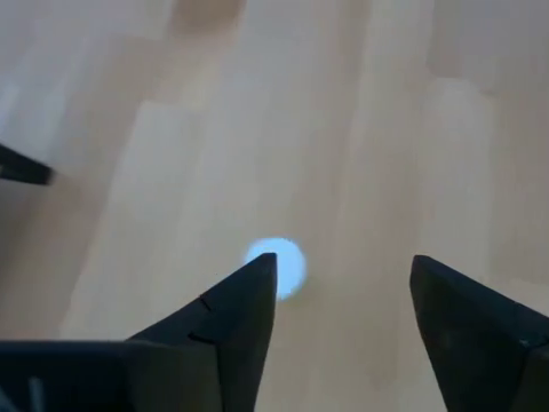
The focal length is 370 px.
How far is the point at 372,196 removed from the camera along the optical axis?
228 mm

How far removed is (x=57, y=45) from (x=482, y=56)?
0.303m

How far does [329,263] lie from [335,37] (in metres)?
0.163

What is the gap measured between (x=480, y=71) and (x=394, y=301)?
0.174 metres

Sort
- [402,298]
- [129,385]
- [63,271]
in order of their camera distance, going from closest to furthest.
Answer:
[129,385] → [402,298] → [63,271]

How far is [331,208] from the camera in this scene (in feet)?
0.747

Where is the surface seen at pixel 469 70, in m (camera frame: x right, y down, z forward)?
(0.138, -0.096, 0.249)

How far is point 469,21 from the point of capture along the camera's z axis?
10.29 inches

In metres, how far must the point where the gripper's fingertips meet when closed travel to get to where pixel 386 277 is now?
0.117

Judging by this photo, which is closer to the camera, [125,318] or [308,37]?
[125,318]

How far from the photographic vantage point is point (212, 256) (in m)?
0.225

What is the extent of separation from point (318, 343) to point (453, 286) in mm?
142

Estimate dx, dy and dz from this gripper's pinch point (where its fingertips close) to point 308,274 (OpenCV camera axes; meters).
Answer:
(-0.001, 0.020, 0.110)

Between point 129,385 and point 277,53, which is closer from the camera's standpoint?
point 129,385

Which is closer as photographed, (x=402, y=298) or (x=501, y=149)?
(x=402, y=298)

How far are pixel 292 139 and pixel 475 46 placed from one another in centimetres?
15.2

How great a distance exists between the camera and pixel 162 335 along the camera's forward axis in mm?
63

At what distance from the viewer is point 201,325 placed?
0.066 meters

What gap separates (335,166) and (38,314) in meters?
0.194

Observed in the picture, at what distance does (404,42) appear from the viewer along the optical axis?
259 millimetres

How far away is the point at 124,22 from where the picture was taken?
0.921 ft

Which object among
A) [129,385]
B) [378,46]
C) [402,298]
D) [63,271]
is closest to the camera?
[129,385]

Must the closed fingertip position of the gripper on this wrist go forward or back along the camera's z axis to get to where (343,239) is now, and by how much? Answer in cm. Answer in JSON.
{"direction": "forward", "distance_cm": 11.4}

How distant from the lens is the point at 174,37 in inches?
10.77

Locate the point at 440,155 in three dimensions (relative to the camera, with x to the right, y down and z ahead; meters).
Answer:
(0.109, -0.033, 0.232)

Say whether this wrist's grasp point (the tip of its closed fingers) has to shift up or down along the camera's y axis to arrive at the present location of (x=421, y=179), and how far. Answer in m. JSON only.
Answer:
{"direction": "up", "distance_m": 0.037}

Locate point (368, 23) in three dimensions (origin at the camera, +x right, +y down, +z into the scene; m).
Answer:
(0.070, -0.134, 0.266)
